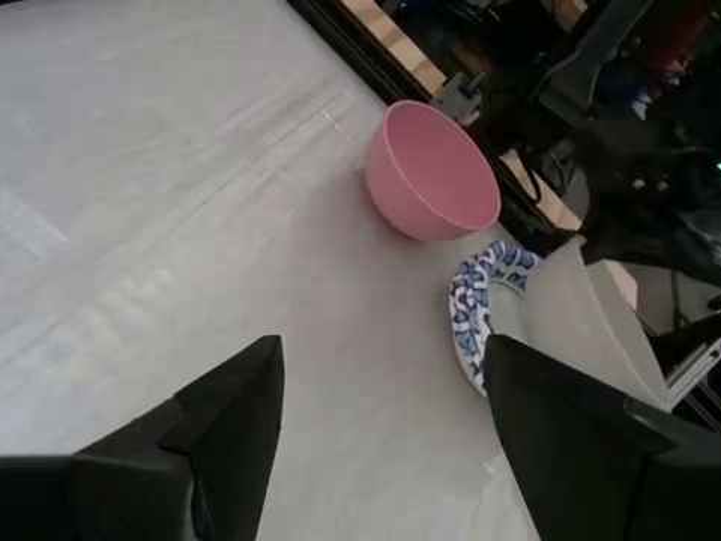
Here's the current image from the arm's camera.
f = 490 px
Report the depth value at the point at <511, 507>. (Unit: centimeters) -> Approx. 41.8 cm.
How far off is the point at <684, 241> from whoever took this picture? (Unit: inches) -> Approx. 14.4 in.
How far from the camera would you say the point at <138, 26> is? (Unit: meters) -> Approx. 0.415 m.
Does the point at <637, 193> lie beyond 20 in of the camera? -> No.
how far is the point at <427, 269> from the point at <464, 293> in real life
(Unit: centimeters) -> Approx. 8.1 cm.
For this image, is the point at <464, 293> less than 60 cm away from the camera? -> Yes.
